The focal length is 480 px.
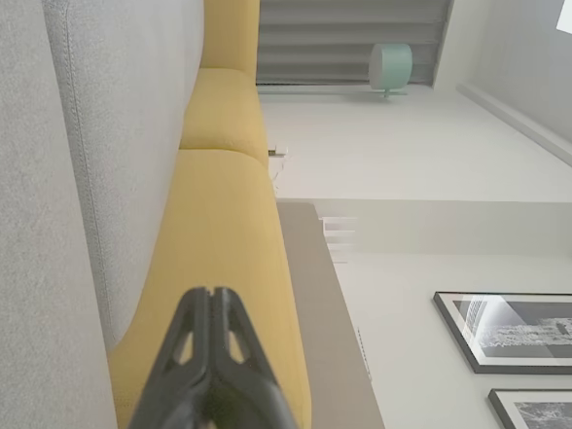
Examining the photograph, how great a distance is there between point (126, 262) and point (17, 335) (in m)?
0.462

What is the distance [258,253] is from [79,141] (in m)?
0.657

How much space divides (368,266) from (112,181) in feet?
5.580

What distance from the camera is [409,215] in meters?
2.209

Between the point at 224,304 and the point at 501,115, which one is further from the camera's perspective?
the point at 501,115

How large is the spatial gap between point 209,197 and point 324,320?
0.497 meters

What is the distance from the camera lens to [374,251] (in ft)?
7.477

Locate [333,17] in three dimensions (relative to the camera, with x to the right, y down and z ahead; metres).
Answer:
(0.326, -1.423, 3.698)

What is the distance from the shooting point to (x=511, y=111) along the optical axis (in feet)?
11.018

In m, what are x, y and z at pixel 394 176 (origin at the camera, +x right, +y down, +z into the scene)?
(0.503, -0.174, 2.396)

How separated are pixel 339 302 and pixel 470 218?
99.9 cm

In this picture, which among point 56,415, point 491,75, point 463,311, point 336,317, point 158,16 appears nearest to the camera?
point 56,415

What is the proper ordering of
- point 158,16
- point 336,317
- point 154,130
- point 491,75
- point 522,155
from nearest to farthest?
point 154,130 → point 158,16 → point 336,317 → point 522,155 → point 491,75

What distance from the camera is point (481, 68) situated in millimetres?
3825

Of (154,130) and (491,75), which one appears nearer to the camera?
(154,130)

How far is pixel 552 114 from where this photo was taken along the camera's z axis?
3061 millimetres

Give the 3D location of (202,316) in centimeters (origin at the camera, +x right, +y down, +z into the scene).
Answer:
(-1.6, 2.0, 9.0)

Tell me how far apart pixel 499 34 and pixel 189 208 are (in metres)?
3.136

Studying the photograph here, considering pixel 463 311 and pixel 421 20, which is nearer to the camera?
pixel 463 311

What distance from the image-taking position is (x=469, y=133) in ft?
9.907

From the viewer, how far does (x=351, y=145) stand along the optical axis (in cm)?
273.0

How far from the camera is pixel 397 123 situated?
3.120 metres

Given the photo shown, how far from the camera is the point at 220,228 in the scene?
3.987 ft
